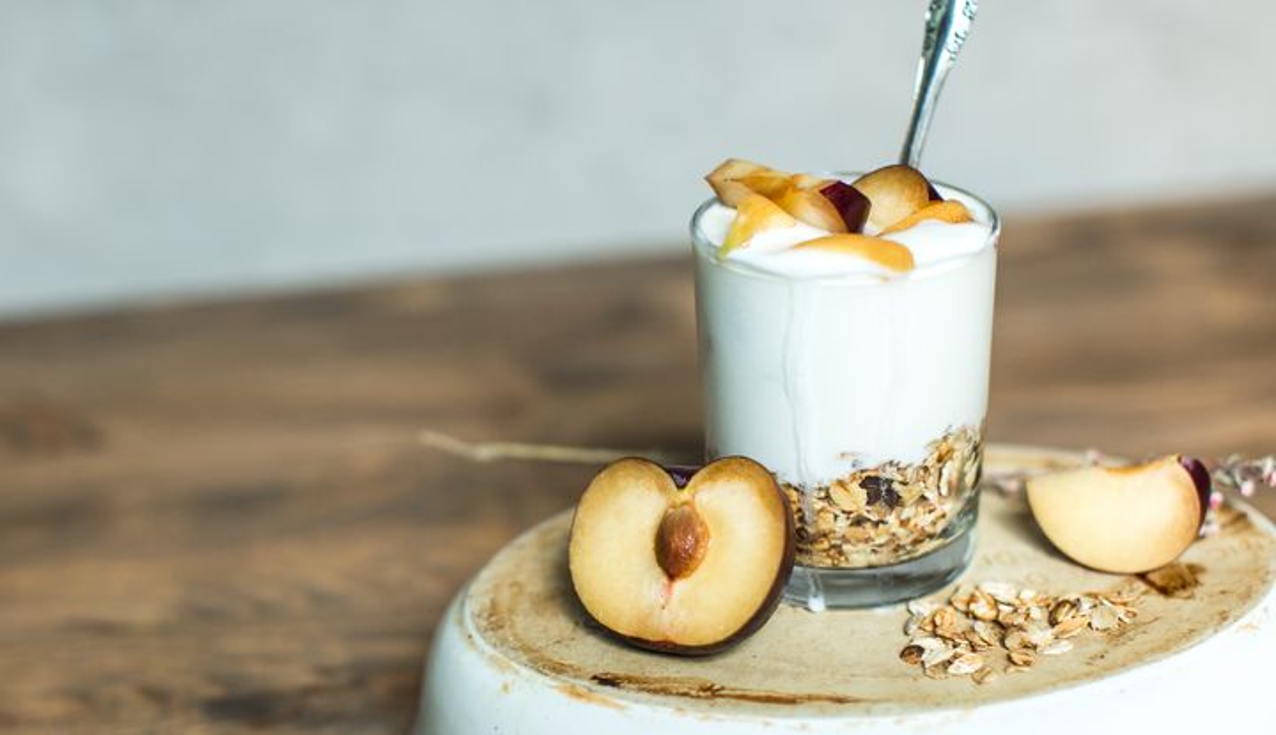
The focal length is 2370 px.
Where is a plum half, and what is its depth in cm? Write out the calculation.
Location: (681, 553)
Edge pixels: (567, 558), (793, 546)
Size in the image = √((793 − 567)² + (558 − 546)²) = 226 px
True size ≈ 4.8 cm
Distance from the camera = focal length × true size / size in the image = 2370 × 4.8 / 226 = 50.3 cm
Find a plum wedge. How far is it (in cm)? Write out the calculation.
Location: (1122, 512)
Edge pixels: (1035, 518), (1205, 505)
Size in the image = √((1205 − 1035)² + (518 − 505)²) = 170 px
True size ≈ 3.9 cm
Distance from the camera = focal length × true size / size in the image = 2370 × 3.9 / 170 = 54.4 cm
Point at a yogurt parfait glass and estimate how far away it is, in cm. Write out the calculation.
Location: (858, 402)
Edge pixels: (848, 179), (897, 601)
Size in the image = √((897 − 848)² + (601 − 179)²) = 425 px
True size ≈ 9.2 cm
Distance from the camera = focal length × true size / size in the image = 2370 × 9.2 / 425 = 51.3 cm
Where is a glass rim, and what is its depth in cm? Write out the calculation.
Location: (853, 278)
Edge pixels: (697, 254), (998, 236)
Size in the image = √((998 − 697)² + (254 − 236)²) = 302 px
True size ≈ 6.5 cm
Distance from the camera = focal length × true size / size in the image = 2370 × 6.5 / 302 = 51.0 cm
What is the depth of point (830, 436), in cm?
51.0
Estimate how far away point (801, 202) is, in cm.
50.9
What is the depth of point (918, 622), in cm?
52.1
